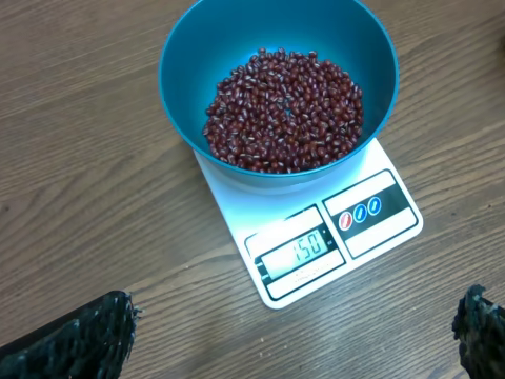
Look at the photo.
Q: Which is closer, the bowl at (220, 33) or the display at (306, 247), to the gripper fingertips?
A: the display
